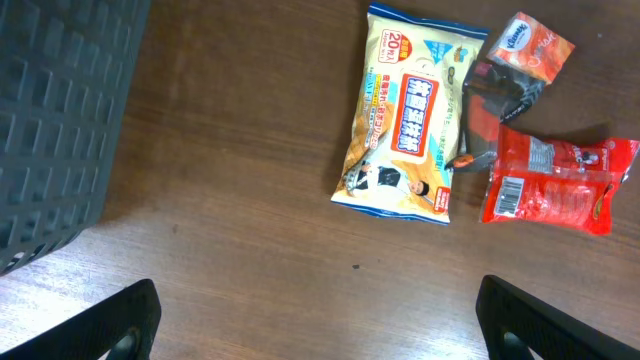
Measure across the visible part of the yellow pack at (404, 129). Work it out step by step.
Real span ~ 22.4 cm
Edge pixels: (387, 216), (428, 19)
Span in pixels = sqrt((428 - 387)**2 + (216 - 19)**2) = 201 px
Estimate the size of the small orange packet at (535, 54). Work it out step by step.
Real span ~ 7.4 cm
Edge pixels: (503, 33), (559, 70)
Span in pixels = sqrt((559 - 503)**2 + (70 - 33)**2) = 67 px
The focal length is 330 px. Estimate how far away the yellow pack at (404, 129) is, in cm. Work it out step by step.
Distance from the camera = focal length * real span / span in pixels = 330 * 22.4 / 201 = 36.8 cm
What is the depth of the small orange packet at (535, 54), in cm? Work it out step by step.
Distance from the camera = focal length * real span / span in pixels = 330 * 7.4 / 67 = 36.4 cm
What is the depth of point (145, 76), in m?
0.375
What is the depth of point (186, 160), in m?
0.377
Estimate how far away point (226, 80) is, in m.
0.378
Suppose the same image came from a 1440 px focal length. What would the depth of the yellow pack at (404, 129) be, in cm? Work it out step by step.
Distance from the camera = focal length * real span / span in pixels = 1440 * 22.4 / 201 = 160.5 cm
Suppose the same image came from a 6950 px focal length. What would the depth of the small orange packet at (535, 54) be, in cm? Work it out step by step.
Distance from the camera = focal length * real span / span in pixels = 6950 * 7.4 / 67 = 767.6 cm
